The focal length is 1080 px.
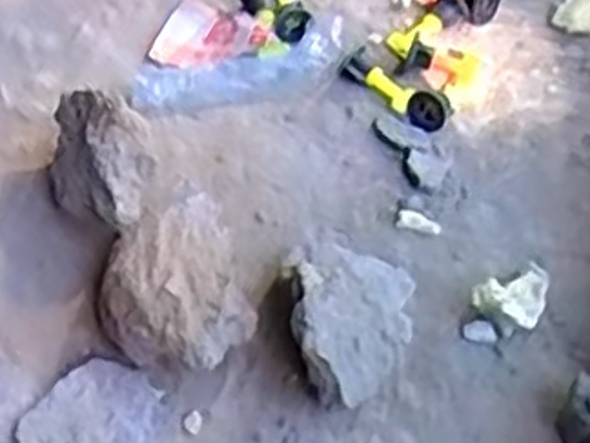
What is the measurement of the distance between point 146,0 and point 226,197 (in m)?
0.220

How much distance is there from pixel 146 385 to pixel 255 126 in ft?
0.782

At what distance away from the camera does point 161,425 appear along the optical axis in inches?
25.88

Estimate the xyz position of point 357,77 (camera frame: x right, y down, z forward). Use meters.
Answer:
(0.047, -0.111, 0.847)

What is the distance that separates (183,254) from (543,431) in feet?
0.804

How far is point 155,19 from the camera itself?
0.887 metres

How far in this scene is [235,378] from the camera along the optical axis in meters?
0.690

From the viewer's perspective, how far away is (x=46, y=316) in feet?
2.350

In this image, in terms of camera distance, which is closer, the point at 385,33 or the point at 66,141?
the point at 66,141

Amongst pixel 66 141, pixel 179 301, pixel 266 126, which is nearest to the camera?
pixel 179 301

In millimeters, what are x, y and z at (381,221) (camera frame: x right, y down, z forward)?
(60, 0, 775)

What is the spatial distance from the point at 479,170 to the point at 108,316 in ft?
0.970

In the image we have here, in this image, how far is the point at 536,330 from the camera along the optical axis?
733mm

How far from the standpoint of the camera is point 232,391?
685 mm

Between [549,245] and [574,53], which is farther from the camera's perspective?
[574,53]

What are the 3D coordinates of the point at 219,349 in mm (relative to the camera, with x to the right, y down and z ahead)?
(-47, 79, 667)

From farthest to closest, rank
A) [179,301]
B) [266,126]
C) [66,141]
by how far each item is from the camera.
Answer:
[266,126] > [66,141] > [179,301]

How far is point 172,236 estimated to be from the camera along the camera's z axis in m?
0.691

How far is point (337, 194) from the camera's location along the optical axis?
791mm

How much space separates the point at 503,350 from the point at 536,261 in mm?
72

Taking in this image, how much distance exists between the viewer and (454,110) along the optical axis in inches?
32.68

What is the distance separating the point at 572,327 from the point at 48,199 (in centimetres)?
36.9

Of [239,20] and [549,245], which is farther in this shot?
[239,20]
